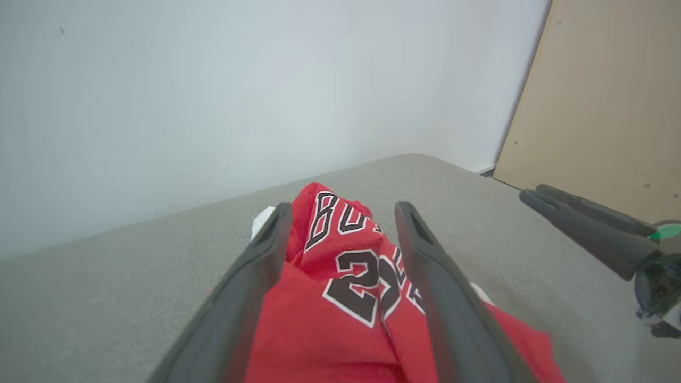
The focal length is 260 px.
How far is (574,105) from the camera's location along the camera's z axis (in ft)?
3.043

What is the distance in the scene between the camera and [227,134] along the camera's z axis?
52.3 centimetres

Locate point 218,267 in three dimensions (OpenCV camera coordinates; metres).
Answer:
(-0.136, 0.072, 0.283)

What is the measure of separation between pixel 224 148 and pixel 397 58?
0.514 metres

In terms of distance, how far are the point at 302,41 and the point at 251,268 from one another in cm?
58.5

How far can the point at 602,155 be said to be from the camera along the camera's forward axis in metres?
0.871

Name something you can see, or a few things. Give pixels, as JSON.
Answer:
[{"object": "jersey", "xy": [341, 287]}, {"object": "tan panel", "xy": [611, 106]}]

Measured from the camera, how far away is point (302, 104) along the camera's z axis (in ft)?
1.941

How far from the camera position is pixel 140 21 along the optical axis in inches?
14.71

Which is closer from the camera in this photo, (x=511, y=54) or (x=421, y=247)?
(x=421, y=247)

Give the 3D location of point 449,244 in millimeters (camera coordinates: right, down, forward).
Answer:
(152, 58, 360)

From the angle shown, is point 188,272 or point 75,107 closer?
point 188,272

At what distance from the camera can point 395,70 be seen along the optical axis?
706mm

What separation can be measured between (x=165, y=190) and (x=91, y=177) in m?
0.114

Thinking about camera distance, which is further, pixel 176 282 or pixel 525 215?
pixel 525 215

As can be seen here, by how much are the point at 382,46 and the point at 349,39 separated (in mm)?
109

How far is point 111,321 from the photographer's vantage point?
0.716 ft

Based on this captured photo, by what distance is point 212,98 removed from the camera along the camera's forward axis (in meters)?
0.478
